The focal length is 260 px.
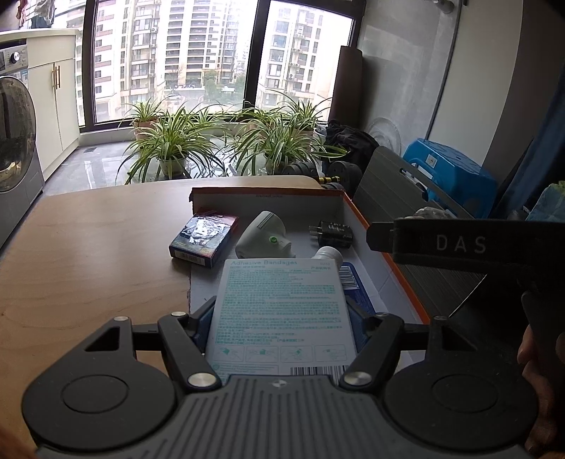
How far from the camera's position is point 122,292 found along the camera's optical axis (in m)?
0.251

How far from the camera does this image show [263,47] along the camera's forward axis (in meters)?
1.416

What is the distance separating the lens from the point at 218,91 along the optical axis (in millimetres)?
1572

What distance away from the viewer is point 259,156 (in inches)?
45.83

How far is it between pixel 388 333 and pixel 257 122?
142.6 cm

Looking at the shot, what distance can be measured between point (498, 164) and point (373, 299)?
852 mm

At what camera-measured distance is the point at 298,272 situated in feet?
0.460

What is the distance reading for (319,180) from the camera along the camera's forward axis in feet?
3.645

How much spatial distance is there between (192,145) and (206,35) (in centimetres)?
94.1

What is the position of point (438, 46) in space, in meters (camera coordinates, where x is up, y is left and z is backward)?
(0.970, -0.777, -0.858)

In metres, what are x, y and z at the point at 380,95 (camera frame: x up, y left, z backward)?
(0.913, -0.620, -1.378)

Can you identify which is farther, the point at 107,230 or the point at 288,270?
the point at 107,230

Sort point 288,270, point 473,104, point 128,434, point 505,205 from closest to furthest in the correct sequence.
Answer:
point 128,434 < point 288,270 < point 505,205 < point 473,104

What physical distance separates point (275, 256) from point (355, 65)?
5.437 ft

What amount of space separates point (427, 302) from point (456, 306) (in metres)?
0.104

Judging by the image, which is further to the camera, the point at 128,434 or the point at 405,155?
the point at 405,155

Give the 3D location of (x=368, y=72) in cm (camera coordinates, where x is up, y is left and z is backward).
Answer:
(113.6, -58.8, -144.1)

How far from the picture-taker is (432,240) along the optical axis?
0.278 feet

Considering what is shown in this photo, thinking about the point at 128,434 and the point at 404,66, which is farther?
the point at 404,66

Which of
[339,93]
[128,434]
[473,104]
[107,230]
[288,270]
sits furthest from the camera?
[339,93]

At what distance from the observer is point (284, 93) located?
1683mm

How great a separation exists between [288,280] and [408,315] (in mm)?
186

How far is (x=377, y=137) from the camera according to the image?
147.0 cm
